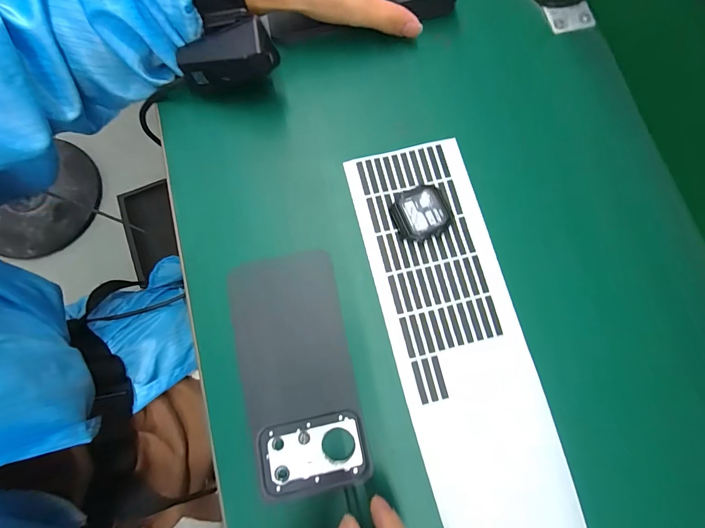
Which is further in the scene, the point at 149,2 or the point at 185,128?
the point at 185,128

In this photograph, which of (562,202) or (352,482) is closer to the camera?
(352,482)

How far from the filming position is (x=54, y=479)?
9.00 inches

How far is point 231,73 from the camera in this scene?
250 mm

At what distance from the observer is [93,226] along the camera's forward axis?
102.4 centimetres

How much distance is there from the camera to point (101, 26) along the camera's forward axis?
232 millimetres

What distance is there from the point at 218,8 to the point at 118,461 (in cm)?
37.4

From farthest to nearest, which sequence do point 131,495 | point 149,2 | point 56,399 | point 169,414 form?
point 169,414, point 131,495, point 149,2, point 56,399

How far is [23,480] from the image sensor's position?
0.697ft

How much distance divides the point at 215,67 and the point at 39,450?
10.49 inches

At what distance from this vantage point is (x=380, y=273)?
0.254m

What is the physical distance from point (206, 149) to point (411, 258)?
0.196 meters

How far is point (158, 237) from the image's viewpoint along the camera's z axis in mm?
715

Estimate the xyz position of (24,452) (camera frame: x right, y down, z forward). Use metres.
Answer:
(-0.181, 0.104, 0.188)

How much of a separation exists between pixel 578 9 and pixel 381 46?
18.0 cm

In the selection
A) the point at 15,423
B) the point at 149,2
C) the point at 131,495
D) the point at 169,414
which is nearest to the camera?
the point at 15,423

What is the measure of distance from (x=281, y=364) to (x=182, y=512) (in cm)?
22.9

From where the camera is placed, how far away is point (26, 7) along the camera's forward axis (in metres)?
0.224

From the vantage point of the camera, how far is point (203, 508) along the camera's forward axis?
0.356m

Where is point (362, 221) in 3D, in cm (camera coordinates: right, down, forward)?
(0.8, -3.3, 26.2)

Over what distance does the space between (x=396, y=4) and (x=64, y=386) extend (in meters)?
0.362

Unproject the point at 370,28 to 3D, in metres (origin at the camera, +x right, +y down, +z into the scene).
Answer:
(0.015, -0.195, 0.282)

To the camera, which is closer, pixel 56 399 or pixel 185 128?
pixel 56 399
